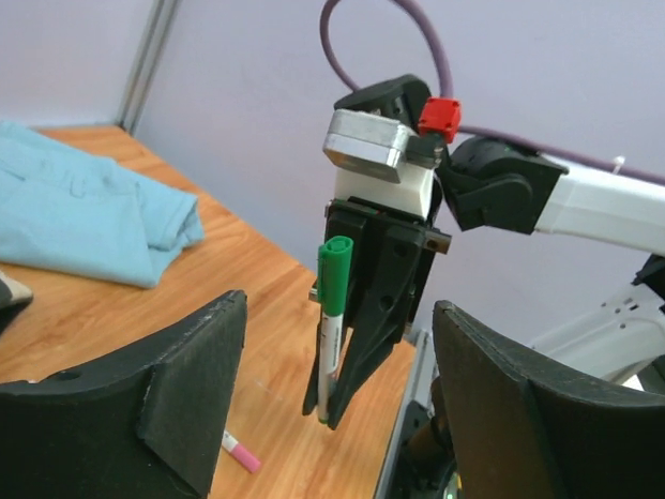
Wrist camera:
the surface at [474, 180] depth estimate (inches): 12
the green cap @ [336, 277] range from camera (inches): 8
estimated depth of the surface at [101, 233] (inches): 20
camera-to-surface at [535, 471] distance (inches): 3
